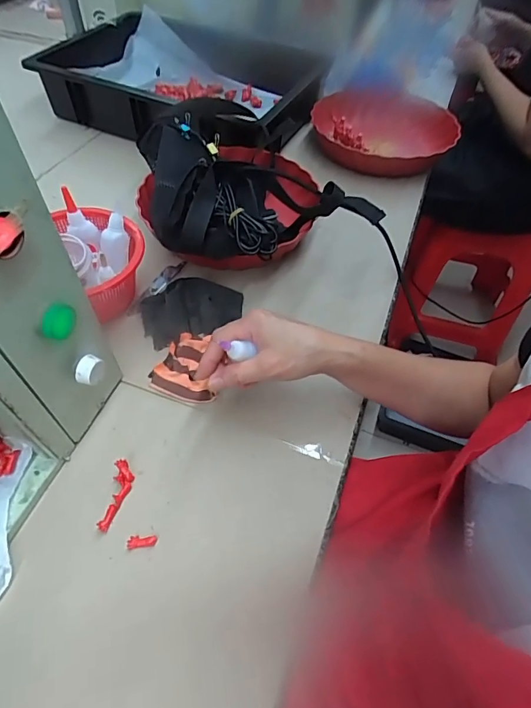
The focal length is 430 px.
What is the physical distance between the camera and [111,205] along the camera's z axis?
0.722m

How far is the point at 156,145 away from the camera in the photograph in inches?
24.03

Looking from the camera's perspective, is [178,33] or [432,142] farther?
[178,33]

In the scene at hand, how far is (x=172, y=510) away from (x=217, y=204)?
0.314 metres

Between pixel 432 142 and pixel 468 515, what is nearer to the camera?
pixel 468 515

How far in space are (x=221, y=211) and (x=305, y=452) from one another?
0.267 meters

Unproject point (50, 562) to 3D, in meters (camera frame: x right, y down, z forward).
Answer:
(-0.175, 0.170, 0.351)

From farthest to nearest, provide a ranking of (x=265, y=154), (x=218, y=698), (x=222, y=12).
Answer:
(x=222, y=12)
(x=265, y=154)
(x=218, y=698)

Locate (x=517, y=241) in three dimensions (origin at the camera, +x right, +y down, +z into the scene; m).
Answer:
(0.625, -0.280, 1.071)

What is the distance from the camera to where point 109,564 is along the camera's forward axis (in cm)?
36.2

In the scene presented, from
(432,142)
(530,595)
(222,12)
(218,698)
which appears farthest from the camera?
(222,12)

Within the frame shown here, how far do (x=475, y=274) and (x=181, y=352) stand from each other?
1.336m

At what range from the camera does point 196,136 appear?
0.547 meters

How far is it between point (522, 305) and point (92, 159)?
1065 mm

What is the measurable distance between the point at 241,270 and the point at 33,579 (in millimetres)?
393

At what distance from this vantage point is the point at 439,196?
92.4 cm

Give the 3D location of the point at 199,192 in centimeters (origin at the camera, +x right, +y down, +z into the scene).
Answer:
(-7.1, -17.2, 45.9)

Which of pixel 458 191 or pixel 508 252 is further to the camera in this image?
pixel 508 252

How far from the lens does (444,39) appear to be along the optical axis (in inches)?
37.88

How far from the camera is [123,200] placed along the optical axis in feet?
2.348

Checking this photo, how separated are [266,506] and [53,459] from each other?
0.658ft

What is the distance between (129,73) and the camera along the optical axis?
85.1 centimetres

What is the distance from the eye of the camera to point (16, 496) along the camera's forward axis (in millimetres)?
370
